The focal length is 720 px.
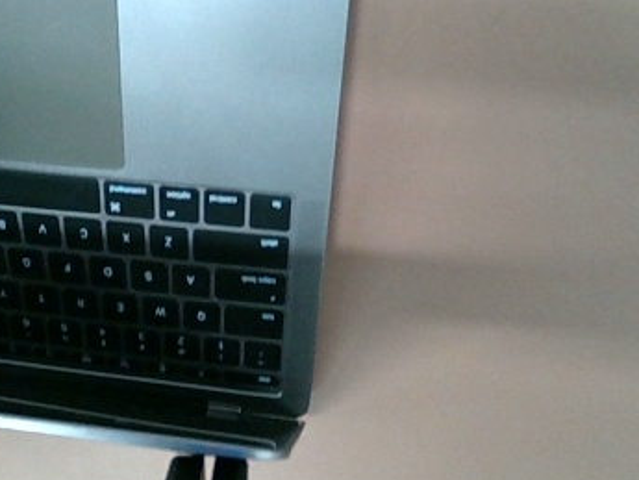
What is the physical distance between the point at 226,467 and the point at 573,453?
22.8cm

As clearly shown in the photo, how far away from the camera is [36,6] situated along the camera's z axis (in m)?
0.258

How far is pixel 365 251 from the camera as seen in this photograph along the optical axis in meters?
0.308

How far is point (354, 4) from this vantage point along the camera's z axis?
10.29 inches

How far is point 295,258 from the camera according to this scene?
0.303m

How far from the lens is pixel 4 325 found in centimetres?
32.9

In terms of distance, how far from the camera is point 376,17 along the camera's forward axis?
263 mm

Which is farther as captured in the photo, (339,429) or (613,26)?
(339,429)

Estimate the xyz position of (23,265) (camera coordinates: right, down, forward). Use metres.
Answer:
(-0.133, 0.012, 0.312)

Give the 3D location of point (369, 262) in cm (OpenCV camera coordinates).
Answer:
(2.1, 0.9, 31.1)

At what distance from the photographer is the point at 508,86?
27.3cm

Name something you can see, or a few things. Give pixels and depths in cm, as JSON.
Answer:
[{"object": "laptop", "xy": [34, 273], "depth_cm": 31.4}]

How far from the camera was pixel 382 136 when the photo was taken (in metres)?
0.284

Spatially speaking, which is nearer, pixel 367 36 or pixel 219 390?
pixel 367 36

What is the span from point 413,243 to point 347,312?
4.5 centimetres

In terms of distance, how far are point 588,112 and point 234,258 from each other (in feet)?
0.492

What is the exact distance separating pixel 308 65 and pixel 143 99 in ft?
0.214

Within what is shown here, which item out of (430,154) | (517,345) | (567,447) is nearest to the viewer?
(430,154)
